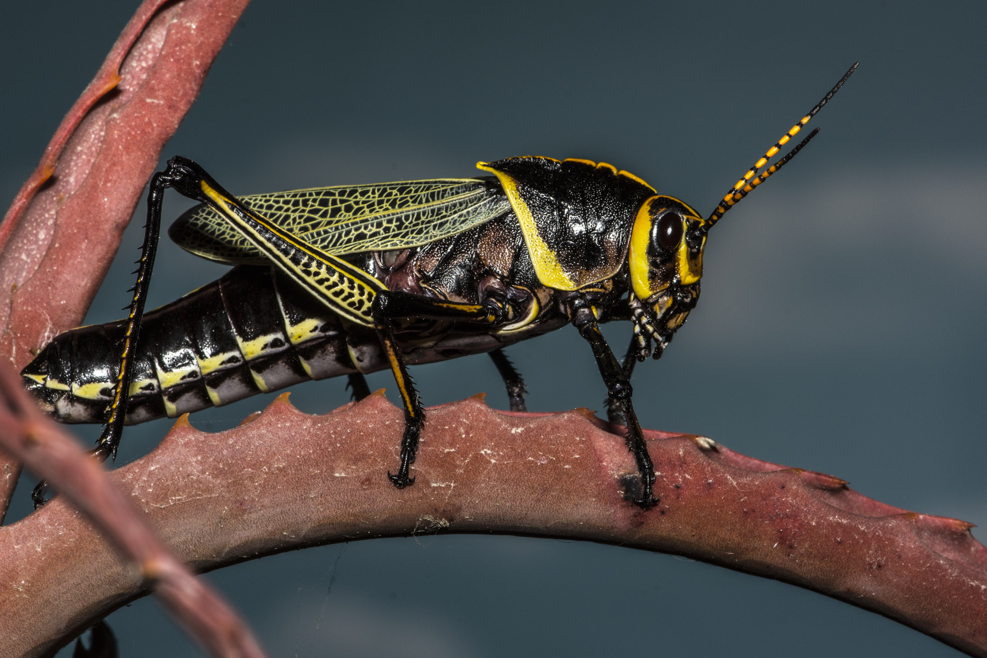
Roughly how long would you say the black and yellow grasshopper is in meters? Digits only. 0.071
